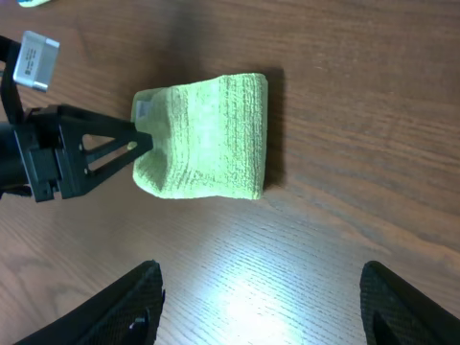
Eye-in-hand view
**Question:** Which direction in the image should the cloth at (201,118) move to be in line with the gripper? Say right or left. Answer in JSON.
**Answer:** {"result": "right"}

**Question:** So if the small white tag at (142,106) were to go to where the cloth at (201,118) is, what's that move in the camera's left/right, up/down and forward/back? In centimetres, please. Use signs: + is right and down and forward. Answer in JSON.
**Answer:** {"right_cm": 7.3, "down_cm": 2.0, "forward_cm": -4.3}

